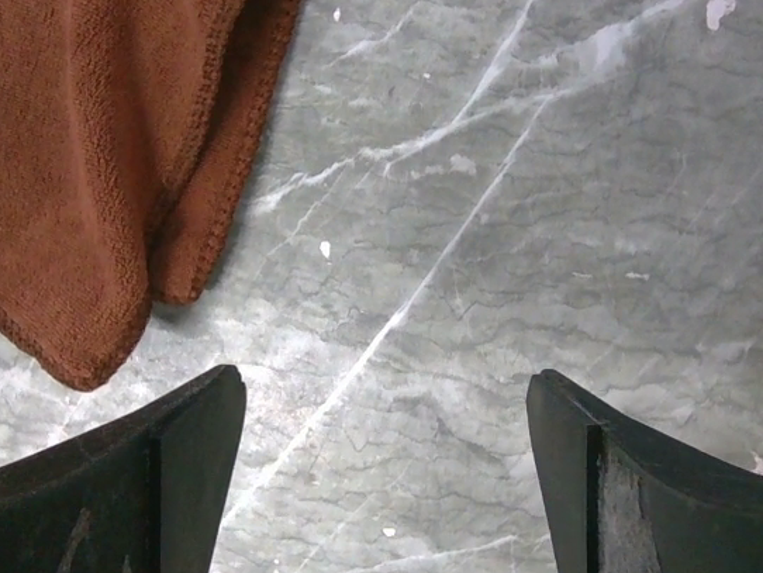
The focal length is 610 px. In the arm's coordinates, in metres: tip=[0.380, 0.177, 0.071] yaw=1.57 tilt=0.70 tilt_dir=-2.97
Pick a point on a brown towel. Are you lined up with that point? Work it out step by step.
Brown towel: pixel (34, 104)
Going straight down, the gripper lands at: (418, 328)
Error right in the image: about -0.132 m
Error up in the image: about 0.076 m
Image right, in the arm's axes = (cos(yaw), sin(yaw)) = (cos(1.57), sin(1.57)) = (0.001, 1.000)
Image up, in the arm's axes = (-sin(yaw), cos(yaw)) = (-1.000, 0.001)
Move = error right * image right + error up * image up = -0.132 * (0.001, 1.000) + 0.076 * (-1.000, 0.001) = (-0.076, -0.132) m
New position = tip + move = (0.380, 0.177) + (-0.076, -0.132) = (0.304, 0.045) m
Length of the move = sqrt((-0.076)^2 + (-0.132)^2) = 0.152 m
Lined up (within 0.02 m)? 0.152 >= 0.02, so no
